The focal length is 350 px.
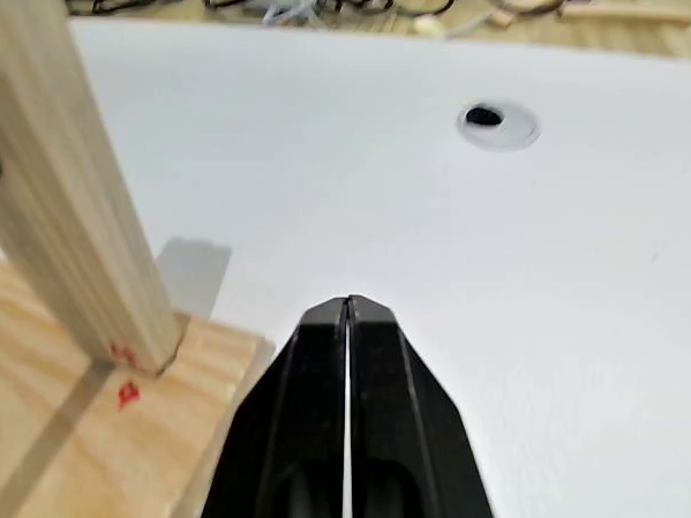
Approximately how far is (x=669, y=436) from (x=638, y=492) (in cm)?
3.0

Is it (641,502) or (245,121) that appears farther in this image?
(245,121)

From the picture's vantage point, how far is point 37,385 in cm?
14.5

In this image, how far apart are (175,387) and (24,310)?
0.093 meters

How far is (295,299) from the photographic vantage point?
188mm

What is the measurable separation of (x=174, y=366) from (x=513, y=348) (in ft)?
0.514

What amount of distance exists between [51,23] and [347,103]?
237mm

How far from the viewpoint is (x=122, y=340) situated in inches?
5.05

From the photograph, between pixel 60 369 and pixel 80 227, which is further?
pixel 60 369

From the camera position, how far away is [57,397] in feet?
0.463

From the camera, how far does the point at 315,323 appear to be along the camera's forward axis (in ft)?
0.265

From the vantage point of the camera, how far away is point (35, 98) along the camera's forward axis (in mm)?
74

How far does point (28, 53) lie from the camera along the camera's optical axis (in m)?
0.070

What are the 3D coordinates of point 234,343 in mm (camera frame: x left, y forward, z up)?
(48, 151, -37)

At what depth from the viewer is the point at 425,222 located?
0.216 meters

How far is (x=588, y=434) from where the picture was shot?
0.146 metres

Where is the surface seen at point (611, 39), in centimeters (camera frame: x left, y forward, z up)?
(-25.7, 34.8, 21.1)

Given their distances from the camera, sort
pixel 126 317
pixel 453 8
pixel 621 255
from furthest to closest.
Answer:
pixel 453 8 > pixel 621 255 > pixel 126 317

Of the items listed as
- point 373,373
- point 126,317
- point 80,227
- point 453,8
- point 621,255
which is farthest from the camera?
point 453,8

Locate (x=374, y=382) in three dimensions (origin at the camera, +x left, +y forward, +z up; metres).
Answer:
(-0.005, 0.064, -0.023)

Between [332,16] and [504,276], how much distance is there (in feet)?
1.122

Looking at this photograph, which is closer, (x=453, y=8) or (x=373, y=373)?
(x=373, y=373)

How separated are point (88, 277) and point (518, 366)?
0.177m
